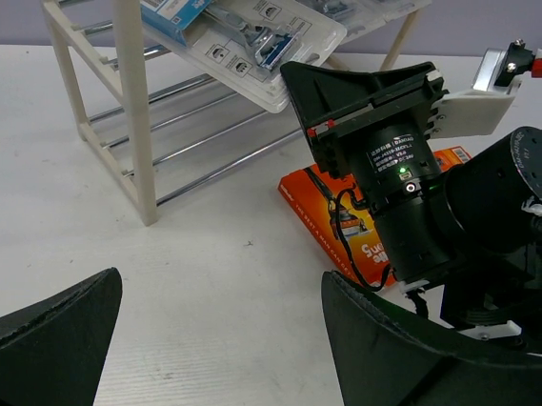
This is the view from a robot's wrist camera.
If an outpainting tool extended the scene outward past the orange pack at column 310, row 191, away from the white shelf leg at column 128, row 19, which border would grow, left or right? right
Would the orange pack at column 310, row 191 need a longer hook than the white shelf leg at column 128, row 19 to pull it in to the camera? yes
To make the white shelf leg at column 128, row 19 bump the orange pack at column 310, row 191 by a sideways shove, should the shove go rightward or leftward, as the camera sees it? rightward
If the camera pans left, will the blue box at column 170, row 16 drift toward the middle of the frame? yes
